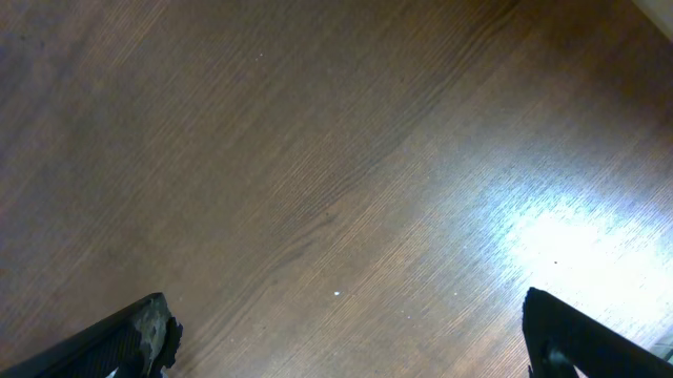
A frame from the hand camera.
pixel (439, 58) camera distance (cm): 35.2
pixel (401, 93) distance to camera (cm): 35.5
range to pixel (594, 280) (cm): 38.0
